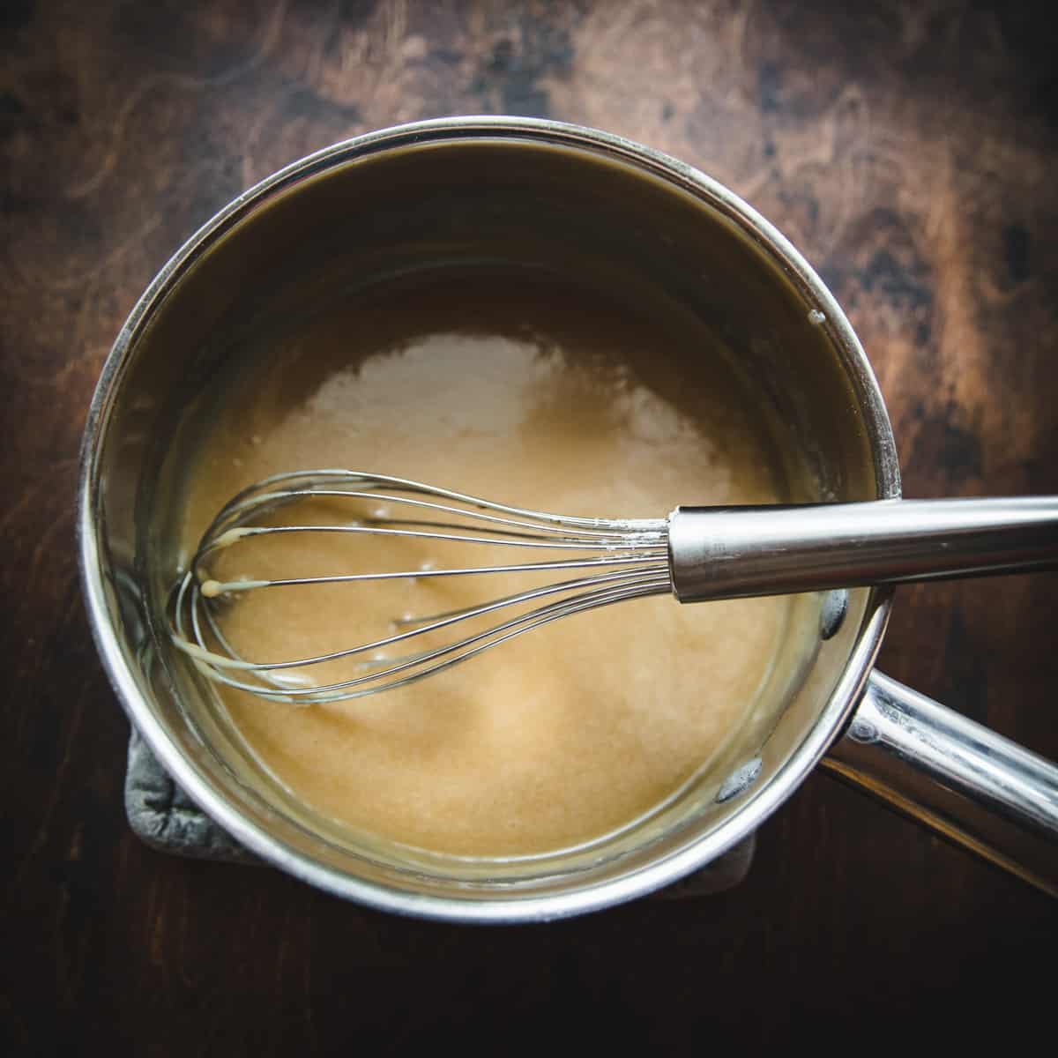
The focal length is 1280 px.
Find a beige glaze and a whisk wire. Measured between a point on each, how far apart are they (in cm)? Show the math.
Beige glaze: pixel (511, 446), depth: about 31.9 cm
Whisk wire: pixel (480, 525), depth: about 31.4 cm
Difference in the image plane: about 2.1 cm
Depth difference = 31.9 - 31.4 = 0.5 cm
Total distance = sqrt(difference in the image plane^2 + depth difference^2) = sqrt(2.1^2 + 0.5^2) = 2.2 cm
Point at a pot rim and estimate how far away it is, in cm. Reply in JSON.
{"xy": [470, 903], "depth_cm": 25.5}
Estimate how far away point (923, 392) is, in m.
0.328
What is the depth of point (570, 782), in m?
0.307
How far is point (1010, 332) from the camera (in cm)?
33.1
